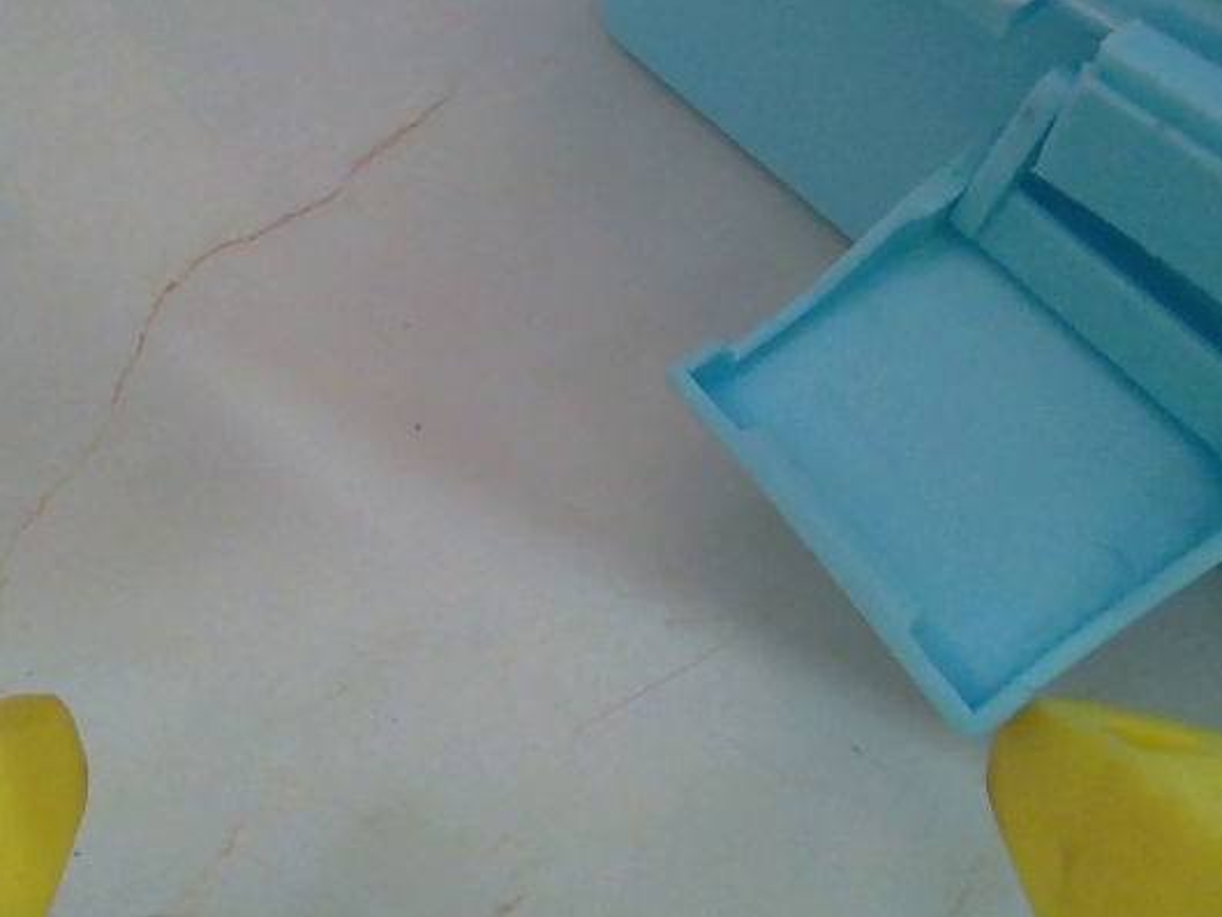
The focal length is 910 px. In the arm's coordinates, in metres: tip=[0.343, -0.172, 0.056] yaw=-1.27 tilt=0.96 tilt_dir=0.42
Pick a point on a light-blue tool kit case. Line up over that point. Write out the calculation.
Light-blue tool kit case: pixel (772, 12)
Spot straight below the gripper: (581, 780)
Offset right in the image ≈ 0.037 m
Offset up in the image ≈ 0.096 m
Image right, in the arm's axes = (cos(yaw), sin(yaw)) = (cos(-1.27), sin(-1.27)) = (0.296, -0.955)
Image up, in the arm's axes = (-sin(yaw), cos(yaw)) = (0.955, 0.296)
Move = offset right × image right + offset up × image up = 0.037 × (0.296, -0.955) + 0.096 × (0.955, 0.296) = (0.103, -0.007) m
New position = tip + move = (0.343, -0.172) + (0.103, -0.007) = (0.446, -0.179) m
Distance to move = √(0.103² + (-0.007)²) = 0.103 m
Lined up to begin with (within 0.02 m)? 0.103 ≥ 0.02, so no
